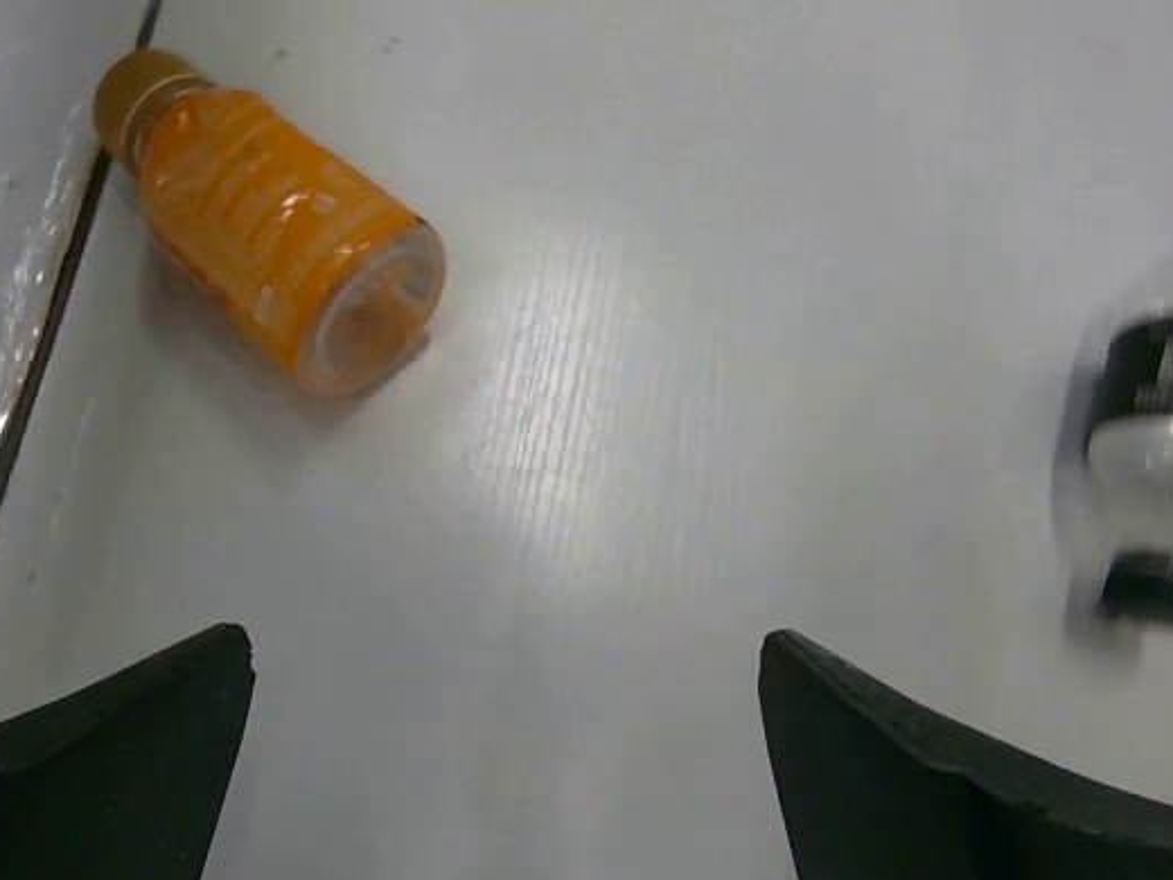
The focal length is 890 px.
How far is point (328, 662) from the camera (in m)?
0.279
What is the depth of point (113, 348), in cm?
29.0
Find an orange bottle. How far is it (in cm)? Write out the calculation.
Location: (267, 215)
Endpoints: (201, 286), (321, 142)
Size in the image = √((321 − 201)² + (286 − 142)²) = 187 px
Actual size ≈ 5.5 cm
Distance = focal length × actual size / size in the image = 890 × 5.5 / 187 = 26.2 cm
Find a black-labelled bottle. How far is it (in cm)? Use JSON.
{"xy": [1156, 465], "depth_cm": 29.1}
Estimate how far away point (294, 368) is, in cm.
25.6
